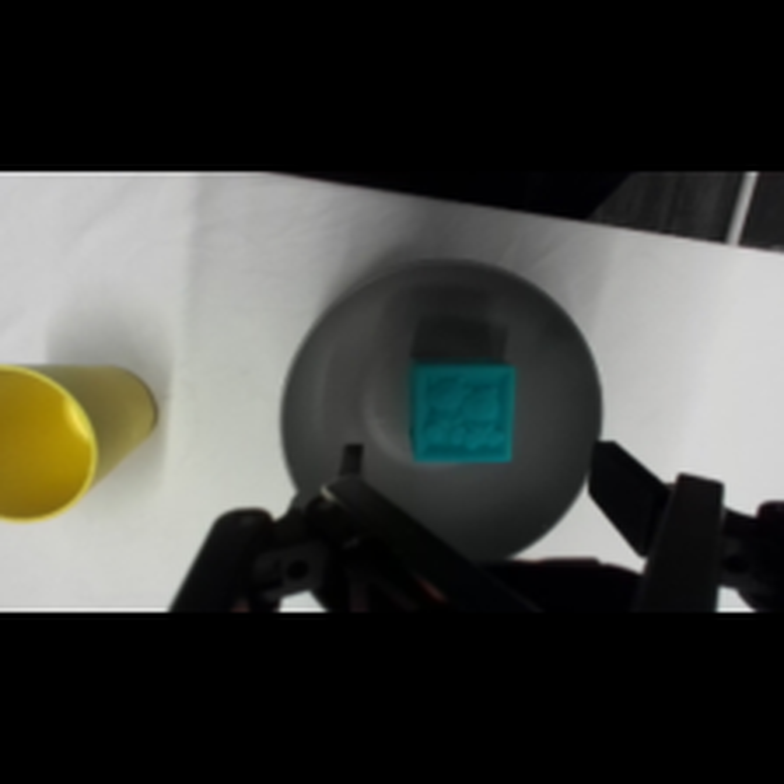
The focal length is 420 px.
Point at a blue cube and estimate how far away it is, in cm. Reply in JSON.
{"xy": [463, 414], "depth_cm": 22.8}
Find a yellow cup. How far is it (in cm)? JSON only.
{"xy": [61, 428], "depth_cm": 26.9}
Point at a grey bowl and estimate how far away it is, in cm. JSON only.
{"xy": [348, 379], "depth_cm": 27.4}
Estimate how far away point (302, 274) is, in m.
0.269
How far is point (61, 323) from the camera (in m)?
0.268
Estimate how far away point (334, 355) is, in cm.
25.6
